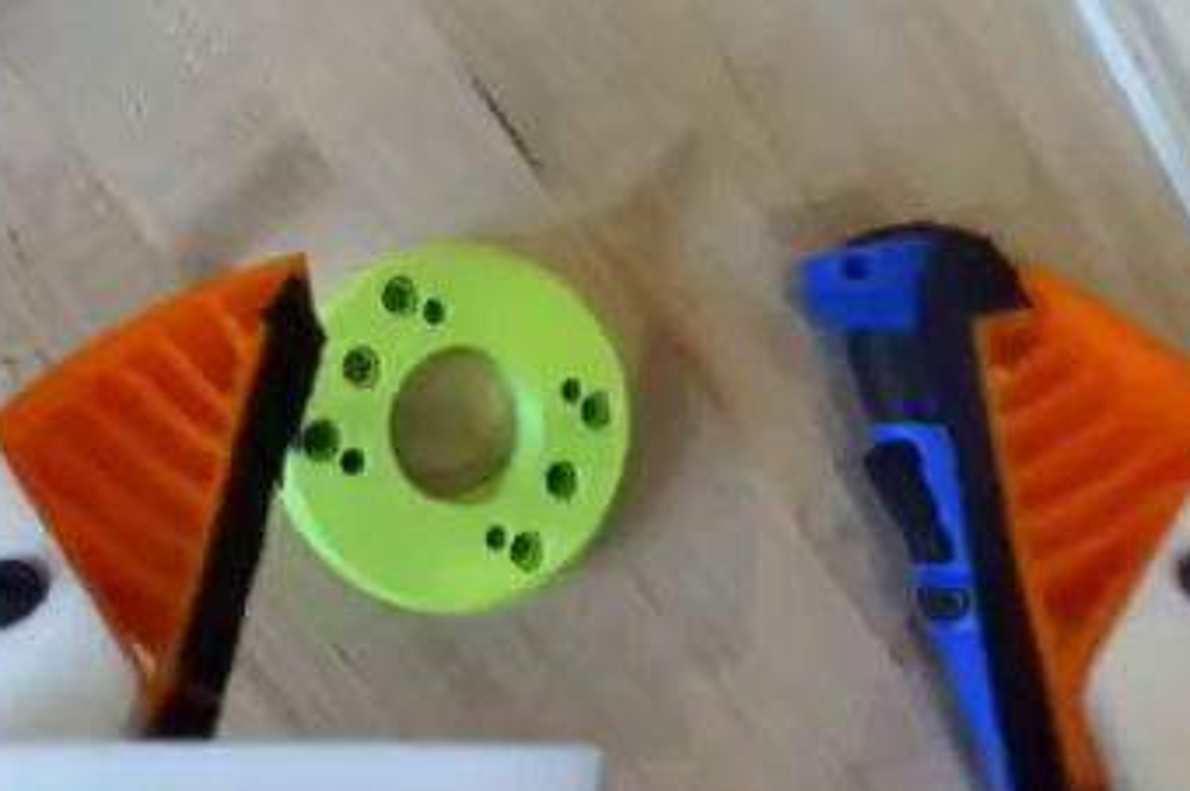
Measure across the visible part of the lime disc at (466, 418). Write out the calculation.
Physical size ≈ 8.6 cm
Opposite edges: (423, 610), (505, 251)
Size in pixels = √((505 - 423)² + (610 - 251)²) = 368 px
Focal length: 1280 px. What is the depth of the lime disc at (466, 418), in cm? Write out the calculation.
Depth = focal length · physical size / size in pixels = 1280 · 8.6 / 368 = 29.9 cm
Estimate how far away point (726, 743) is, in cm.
33.6
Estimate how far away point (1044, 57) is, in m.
0.406
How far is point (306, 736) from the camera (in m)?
0.297
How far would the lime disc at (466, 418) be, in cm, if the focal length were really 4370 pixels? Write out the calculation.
Depth = focal length · physical size / size in pixels = 4370 · 8.6 / 368 = 102.1 cm
